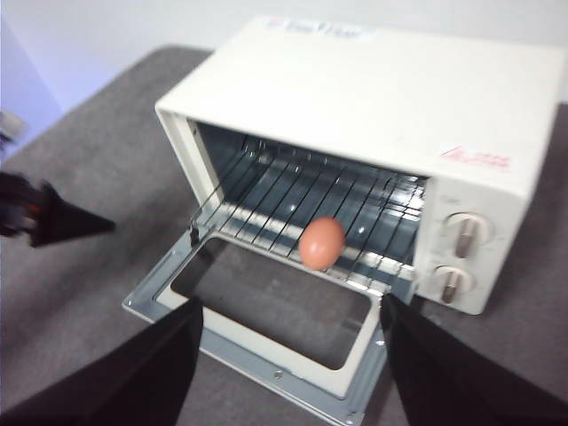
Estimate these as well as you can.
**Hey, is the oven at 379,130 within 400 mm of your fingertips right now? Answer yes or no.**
yes

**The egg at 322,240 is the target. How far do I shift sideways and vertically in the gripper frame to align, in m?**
0.032 right, then 0.104 down

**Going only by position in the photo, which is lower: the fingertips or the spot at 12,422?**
the spot at 12,422

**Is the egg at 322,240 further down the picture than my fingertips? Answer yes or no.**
no

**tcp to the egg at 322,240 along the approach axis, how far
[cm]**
26.9

